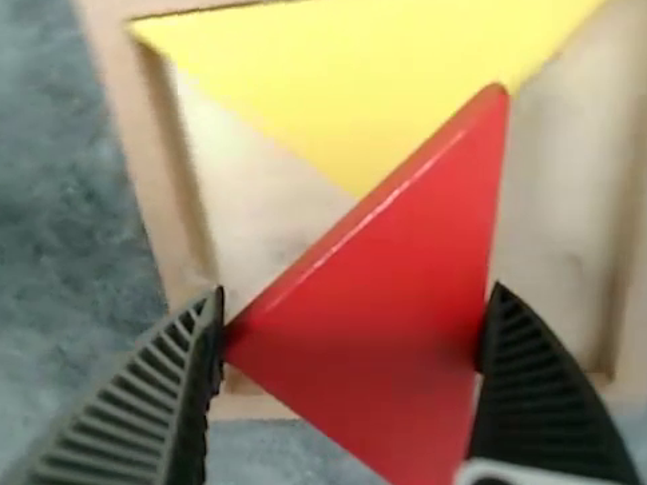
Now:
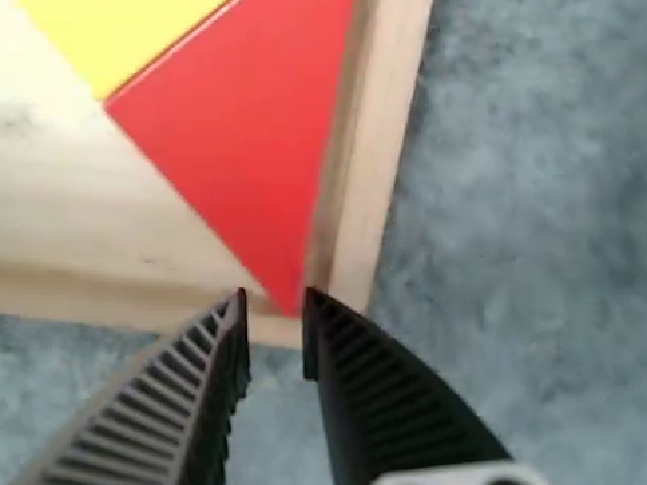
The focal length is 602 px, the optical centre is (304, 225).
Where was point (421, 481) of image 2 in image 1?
on the gripper
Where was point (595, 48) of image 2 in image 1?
out of view
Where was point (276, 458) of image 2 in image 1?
out of view
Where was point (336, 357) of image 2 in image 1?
on the gripper
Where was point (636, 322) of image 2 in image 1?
out of view
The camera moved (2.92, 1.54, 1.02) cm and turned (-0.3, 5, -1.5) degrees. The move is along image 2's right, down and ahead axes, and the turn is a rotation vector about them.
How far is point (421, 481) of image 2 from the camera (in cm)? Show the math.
Same point in image 1: it moves with the camera, so can't triangulate
Depth ≈ 7.4 cm
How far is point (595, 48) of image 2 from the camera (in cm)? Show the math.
Same point in image 1: out of view, so can't triangulate
Depth ≈ 13.3 cm
